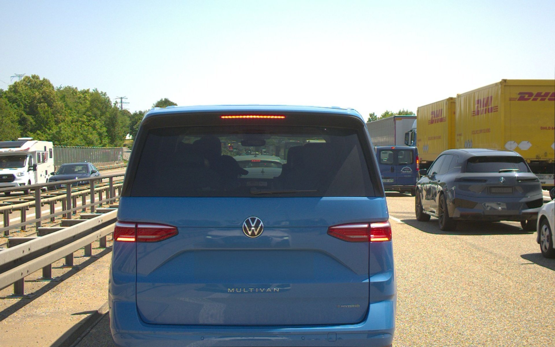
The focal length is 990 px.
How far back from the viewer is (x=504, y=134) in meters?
33.2

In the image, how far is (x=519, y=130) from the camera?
3270 cm

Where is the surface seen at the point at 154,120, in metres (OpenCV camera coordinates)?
(-0.75, -0.30, 6.11)

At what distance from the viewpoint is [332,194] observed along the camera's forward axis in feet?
20.2

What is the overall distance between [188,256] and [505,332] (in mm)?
3888

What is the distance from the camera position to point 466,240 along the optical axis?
1820cm

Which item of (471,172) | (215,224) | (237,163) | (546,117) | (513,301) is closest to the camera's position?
(215,224)

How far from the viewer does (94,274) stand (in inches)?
477

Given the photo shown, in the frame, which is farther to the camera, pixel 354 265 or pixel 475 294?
pixel 475 294

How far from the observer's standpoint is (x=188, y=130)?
20.2 ft

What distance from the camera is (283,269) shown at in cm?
608

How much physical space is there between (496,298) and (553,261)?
4.28 m

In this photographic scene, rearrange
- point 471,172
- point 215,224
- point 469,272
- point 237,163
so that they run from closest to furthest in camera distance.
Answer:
1. point 215,224
2. point 237,163
3. point 469,272
4. point 471,172

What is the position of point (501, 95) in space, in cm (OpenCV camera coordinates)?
(771, -252, 3373)

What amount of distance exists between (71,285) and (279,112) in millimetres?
5470

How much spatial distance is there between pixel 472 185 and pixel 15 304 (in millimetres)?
11772

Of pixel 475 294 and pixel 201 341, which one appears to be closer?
pixel 201 341

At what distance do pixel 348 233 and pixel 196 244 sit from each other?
936 millimetres

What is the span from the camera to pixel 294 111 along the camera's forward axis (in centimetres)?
660

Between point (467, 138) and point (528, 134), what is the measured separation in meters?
6.63

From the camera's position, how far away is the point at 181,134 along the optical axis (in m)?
6.21

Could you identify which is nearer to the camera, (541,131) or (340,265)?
(340,265)

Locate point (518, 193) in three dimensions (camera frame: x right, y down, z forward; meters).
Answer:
(4.77, 0.45, 19.45)
